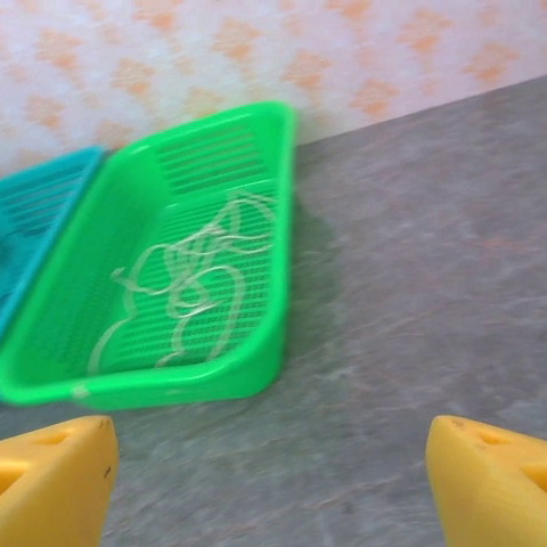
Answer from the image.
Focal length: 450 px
The green basket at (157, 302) closer than 100 cm to the fingertips? (yes/no) yes
